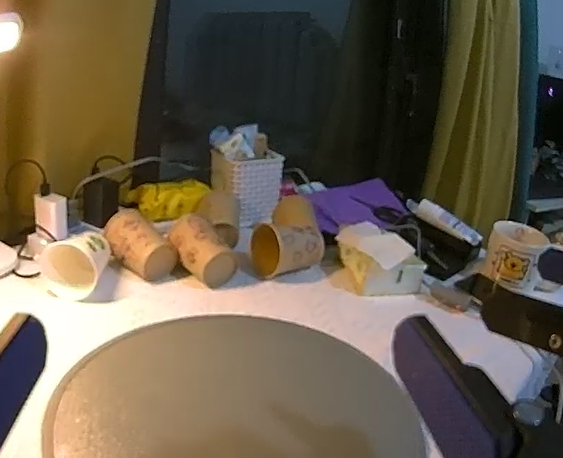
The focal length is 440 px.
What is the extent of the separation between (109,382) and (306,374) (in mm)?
182

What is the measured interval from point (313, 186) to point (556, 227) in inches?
40.77

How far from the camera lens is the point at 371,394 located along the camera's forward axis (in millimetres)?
380

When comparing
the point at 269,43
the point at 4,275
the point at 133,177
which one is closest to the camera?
the point at 4,275

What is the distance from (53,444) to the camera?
0.27 metres

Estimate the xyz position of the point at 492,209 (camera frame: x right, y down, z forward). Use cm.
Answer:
(64.8, -4.9, 122.0)

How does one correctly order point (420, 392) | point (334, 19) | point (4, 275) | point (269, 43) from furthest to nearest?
point (334, 19)
point (269, 43)
point (4, 275)
point (420, 392)

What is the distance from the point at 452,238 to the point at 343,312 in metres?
0.27

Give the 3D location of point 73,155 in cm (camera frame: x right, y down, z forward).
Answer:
(-29.5, -10.3, 56.7)

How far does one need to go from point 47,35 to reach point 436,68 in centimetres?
105.3

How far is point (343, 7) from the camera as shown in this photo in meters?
1.16

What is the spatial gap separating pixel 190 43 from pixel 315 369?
64.1 centimetres

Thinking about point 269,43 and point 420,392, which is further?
point 269,43

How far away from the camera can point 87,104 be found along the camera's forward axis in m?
0.55

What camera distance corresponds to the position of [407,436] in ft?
1.08

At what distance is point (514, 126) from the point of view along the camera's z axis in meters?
1.15

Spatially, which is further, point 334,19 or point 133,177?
point 334,19

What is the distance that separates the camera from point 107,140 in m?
0.60

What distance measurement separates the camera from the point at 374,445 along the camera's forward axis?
12.60 inches

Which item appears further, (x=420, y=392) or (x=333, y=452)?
(x=333, y=452)

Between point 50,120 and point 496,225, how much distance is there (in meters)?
0.66

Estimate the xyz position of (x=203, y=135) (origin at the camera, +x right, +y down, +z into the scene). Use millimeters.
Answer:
(-160, -193, 882)

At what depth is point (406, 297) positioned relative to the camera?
56.0 centimetres
